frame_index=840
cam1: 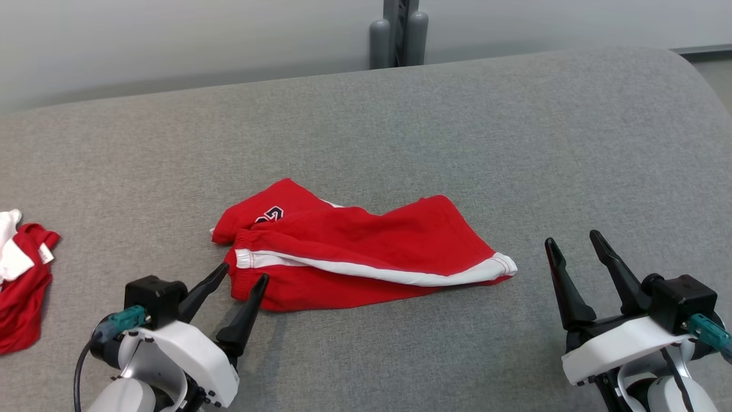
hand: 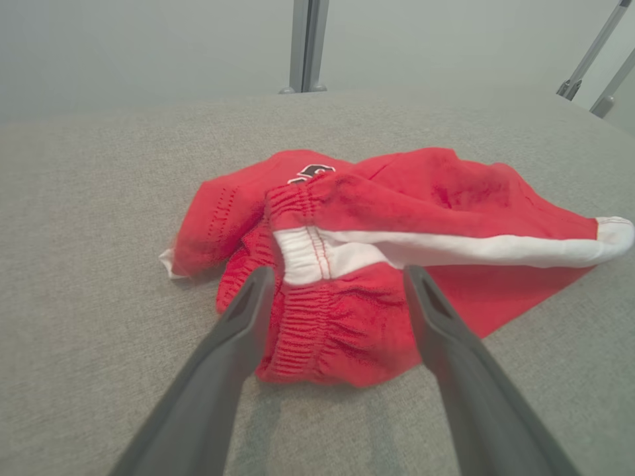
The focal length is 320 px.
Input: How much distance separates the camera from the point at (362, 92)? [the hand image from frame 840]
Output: Roughly 414 millimeters
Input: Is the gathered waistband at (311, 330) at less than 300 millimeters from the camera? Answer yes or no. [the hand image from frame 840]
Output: Yes
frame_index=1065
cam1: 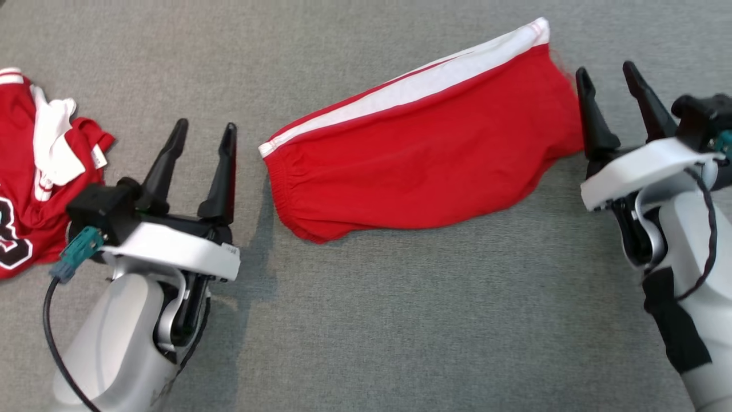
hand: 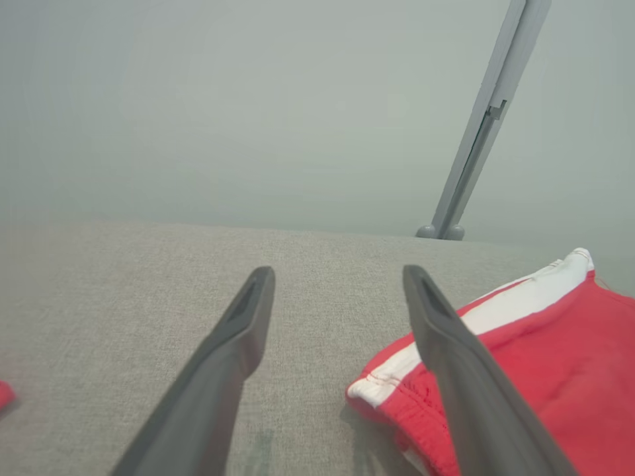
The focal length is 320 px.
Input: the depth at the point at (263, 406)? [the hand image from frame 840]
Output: Roughly 150 millimeters
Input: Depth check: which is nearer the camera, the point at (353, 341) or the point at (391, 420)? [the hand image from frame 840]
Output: The point at (353, 341)
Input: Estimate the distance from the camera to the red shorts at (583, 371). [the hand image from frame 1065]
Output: Roughly 202 millimeters
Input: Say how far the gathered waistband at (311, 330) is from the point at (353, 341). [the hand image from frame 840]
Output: Roughly 19 millimeters
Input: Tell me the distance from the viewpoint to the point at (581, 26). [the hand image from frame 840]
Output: Roughly 869 millimeters
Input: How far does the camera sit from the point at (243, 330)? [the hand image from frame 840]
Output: Roughly 81 millimeters
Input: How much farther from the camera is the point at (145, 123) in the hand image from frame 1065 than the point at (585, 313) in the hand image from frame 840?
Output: 315 millimeters
